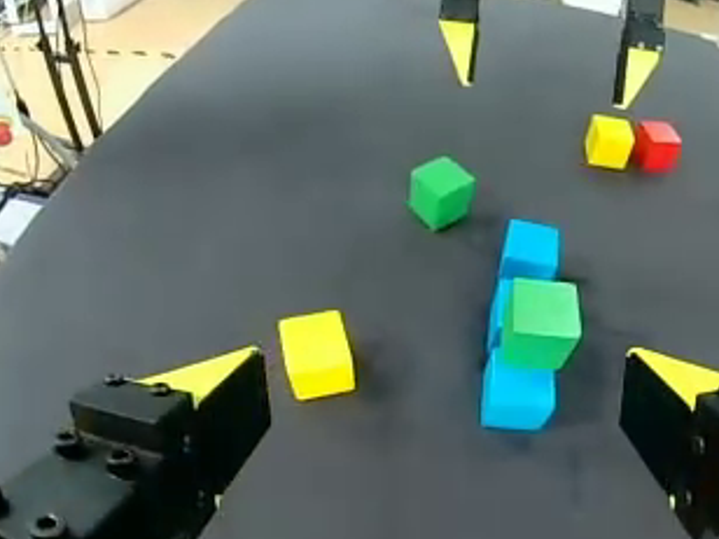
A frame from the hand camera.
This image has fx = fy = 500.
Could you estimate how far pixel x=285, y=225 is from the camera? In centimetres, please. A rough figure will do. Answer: around 32 cm
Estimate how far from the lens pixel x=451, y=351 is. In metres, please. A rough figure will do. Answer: around 0.26 m
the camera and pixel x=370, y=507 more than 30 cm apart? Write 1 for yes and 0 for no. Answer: 0
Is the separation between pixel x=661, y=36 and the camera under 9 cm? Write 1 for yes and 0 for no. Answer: 0
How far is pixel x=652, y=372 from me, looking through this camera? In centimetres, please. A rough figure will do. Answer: around 9 cm
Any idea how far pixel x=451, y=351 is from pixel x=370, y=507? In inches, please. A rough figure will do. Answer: around 4 in
